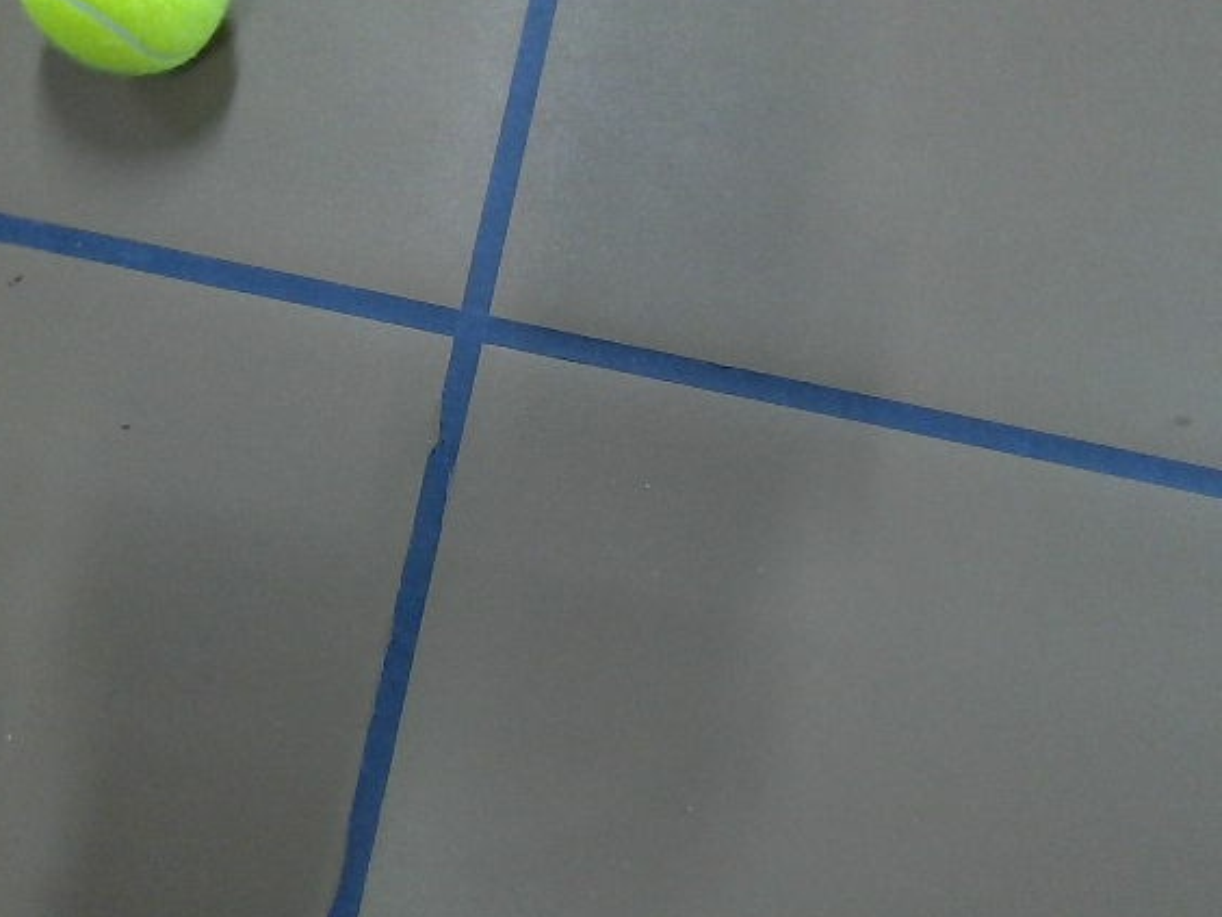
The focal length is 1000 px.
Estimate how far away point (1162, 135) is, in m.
0.370
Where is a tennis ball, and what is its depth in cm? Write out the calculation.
Position in the image: (118, 31)
Opposite edges: (44, 32), (213, 32)
Apparent size = 213 - 44 = 169 px
Actual size: about 5.2 cm
Depth = focal length * actual size / apparent size = 1000 * 5.2 / 169 = 30.8 cm
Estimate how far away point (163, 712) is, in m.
0.341
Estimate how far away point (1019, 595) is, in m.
0.355
